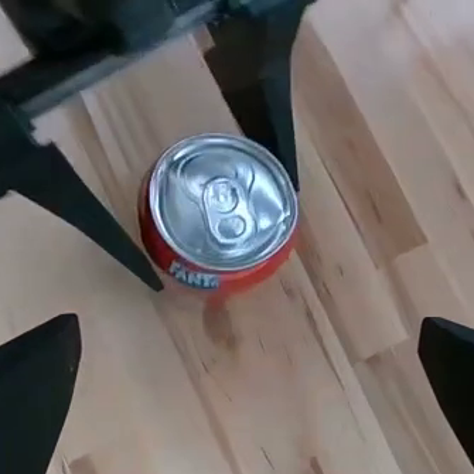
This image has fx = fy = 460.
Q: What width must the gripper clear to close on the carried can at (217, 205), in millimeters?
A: 59 mm
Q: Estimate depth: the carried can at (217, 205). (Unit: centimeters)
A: Looks like 16.9 cm.
